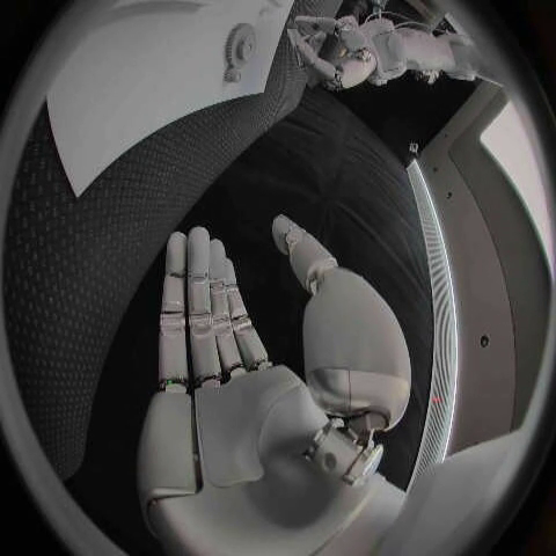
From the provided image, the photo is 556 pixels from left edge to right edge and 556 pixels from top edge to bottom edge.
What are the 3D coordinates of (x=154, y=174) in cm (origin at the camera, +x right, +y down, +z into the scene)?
(-15.1, -10.5, 14.7)

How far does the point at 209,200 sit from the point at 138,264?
17.2 centimetres

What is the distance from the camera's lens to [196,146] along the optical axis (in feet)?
0.638

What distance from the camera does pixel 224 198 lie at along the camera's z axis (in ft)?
1.019

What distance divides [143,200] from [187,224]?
124 millimetres

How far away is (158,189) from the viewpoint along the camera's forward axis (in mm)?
167

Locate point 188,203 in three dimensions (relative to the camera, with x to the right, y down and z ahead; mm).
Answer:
(-162, -113, 258)

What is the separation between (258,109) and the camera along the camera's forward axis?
0.298 metres

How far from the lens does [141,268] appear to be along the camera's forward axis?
0.200m

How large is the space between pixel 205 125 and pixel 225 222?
0.512ft

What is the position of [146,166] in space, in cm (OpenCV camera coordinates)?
(-14.9, -10.5, 12.9)

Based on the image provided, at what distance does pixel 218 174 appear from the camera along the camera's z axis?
1.018ft

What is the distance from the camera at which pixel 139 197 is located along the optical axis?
141 millimetres

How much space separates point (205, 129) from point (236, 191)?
0.144 m

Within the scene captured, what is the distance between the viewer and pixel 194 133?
17.3cm

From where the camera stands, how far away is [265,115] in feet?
1.150

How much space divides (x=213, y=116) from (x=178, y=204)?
0.132 metres

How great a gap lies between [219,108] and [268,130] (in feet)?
0.903
